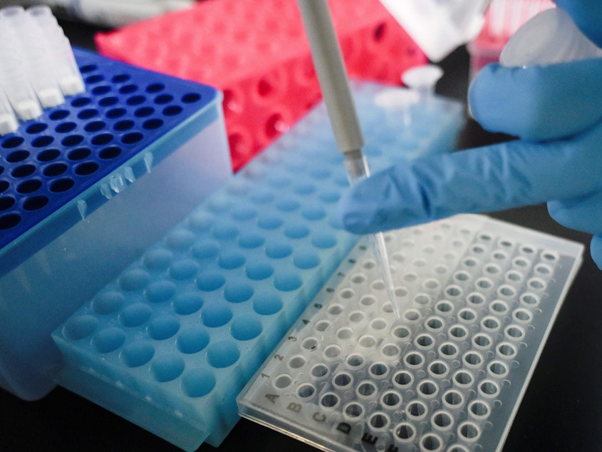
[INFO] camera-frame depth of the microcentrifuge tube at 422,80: 38.2 centimeters.
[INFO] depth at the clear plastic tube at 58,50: 33.6 centimeters.
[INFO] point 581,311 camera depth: 31.2 centimeters.
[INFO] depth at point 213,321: 29.5 centimeters.
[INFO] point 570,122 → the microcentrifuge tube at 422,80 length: 13.6 centimeters.
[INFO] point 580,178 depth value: 25.6 centimeters.
